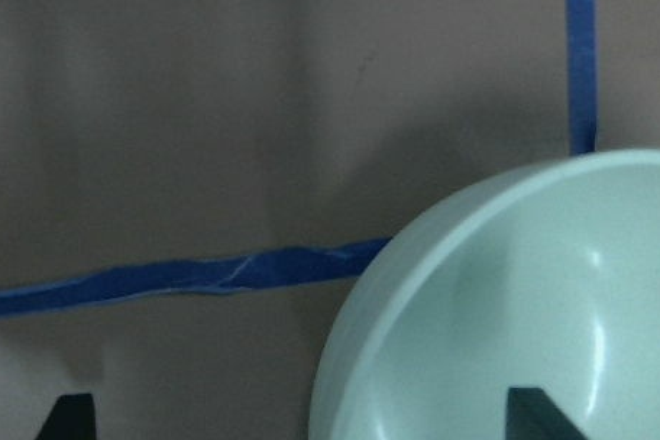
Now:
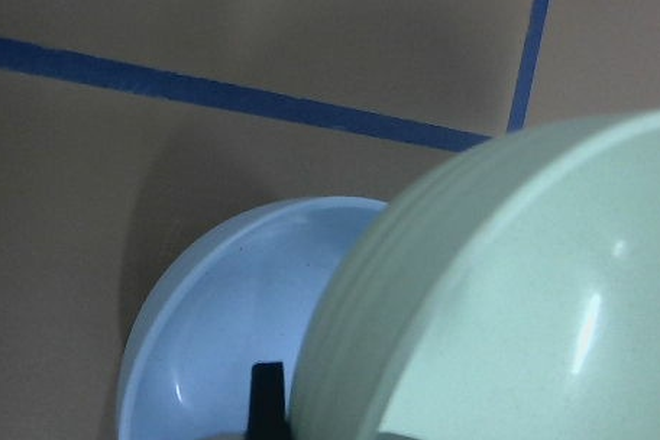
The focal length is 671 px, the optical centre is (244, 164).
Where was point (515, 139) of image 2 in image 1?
moved
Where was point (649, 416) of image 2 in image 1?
out of view
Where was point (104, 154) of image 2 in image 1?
out of view
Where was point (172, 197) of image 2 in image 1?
out of view
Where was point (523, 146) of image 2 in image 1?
moved
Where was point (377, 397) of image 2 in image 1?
moved
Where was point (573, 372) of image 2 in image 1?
out of view
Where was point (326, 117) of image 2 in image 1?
out of view
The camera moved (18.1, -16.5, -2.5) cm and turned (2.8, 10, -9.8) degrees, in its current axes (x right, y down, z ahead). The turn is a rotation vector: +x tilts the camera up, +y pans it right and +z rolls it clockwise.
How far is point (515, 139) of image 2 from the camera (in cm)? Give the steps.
Match in image 1: it moved, so can't triangulate
Estimated depth ≈ 13.2 cm
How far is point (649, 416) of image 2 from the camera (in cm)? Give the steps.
Match in image 1: out of view, so can't triangulate
Estimated depth ≈ 18.3 cm
